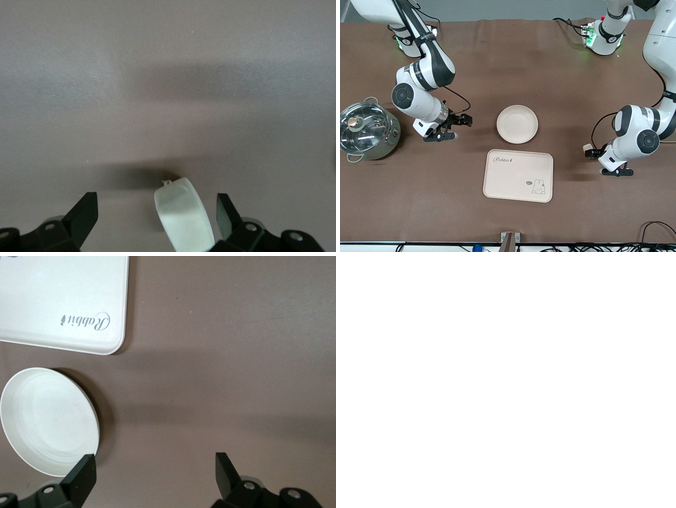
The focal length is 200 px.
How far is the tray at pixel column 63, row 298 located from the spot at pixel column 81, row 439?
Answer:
233 millimetres
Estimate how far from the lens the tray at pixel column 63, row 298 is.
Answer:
310 millimetres
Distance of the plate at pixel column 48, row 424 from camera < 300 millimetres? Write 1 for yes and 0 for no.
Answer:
0
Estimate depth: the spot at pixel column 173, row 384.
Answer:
298 millimetres
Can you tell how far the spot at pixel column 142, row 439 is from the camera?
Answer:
331 millimetres
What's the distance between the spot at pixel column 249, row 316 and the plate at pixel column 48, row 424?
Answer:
379 millimetres
